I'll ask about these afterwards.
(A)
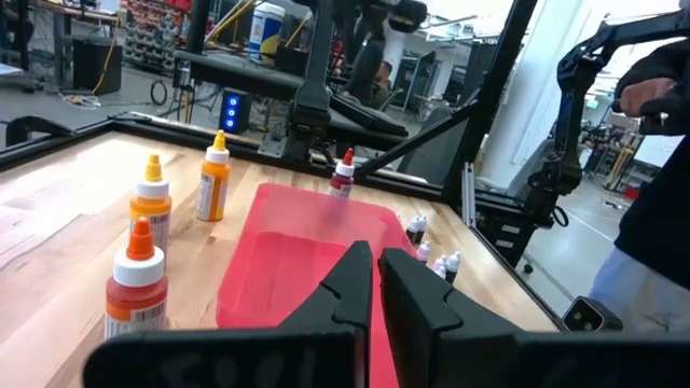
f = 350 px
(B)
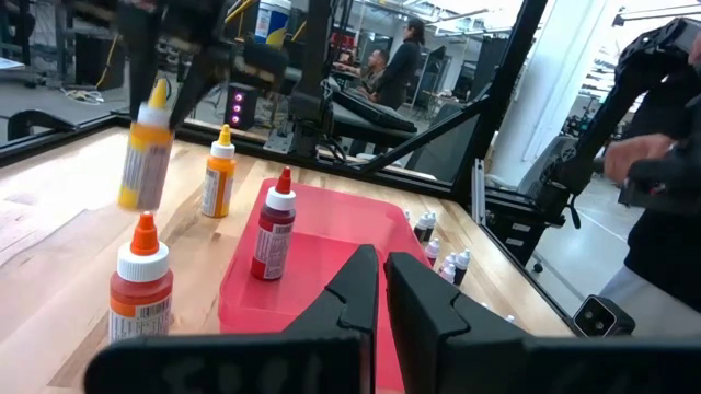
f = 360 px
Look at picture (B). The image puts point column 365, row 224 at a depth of fifty-one centimetres.
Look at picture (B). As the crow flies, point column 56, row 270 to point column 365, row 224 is thirty-five centimetres.
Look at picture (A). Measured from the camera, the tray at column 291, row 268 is forty-one centimetres away.
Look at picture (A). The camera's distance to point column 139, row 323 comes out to twenty-four centimetres.
